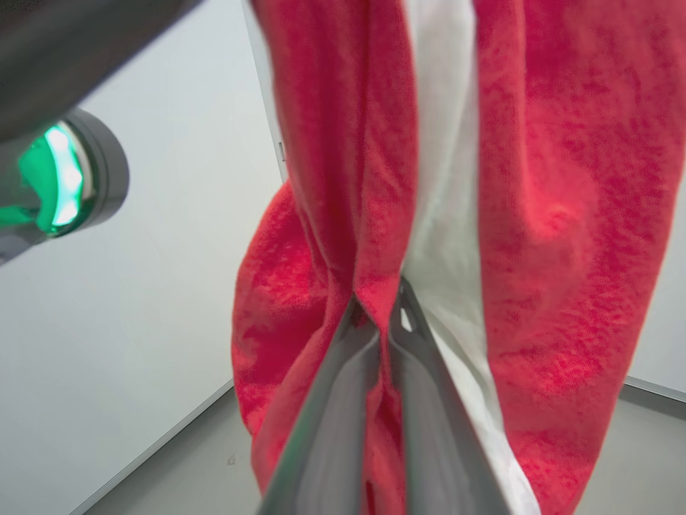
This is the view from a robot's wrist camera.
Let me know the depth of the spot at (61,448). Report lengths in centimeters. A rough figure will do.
48 centimeters
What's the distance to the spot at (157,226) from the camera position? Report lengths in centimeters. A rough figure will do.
52 centimeters
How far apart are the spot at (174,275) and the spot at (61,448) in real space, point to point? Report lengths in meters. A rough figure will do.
0.27 meters
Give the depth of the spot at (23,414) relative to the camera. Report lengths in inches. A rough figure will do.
18 inches
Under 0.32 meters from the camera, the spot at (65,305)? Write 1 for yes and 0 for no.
0
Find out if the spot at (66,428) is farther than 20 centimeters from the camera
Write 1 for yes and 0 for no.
1
